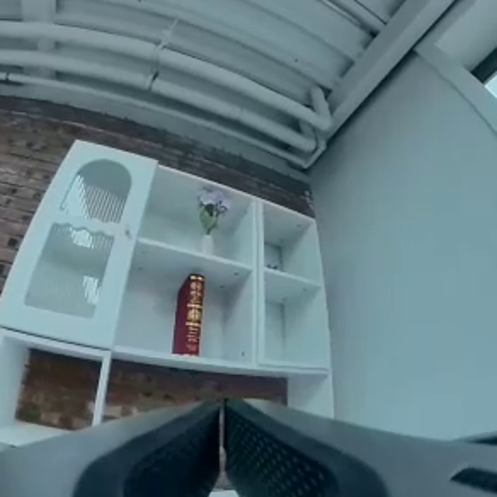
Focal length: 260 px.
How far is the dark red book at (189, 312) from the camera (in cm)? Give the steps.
Real size ≈ 25.6 cm
Edges: (185, 355), (193, 274)
Size in the image = √((193 - 185)² + (355 - 274)²) = 81 px
Depth = focal length × real size / size in the image = 260 × 25.6 / 81 = 82.2 cm
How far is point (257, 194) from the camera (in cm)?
145.9
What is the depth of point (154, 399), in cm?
83.7
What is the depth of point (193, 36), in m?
1.116
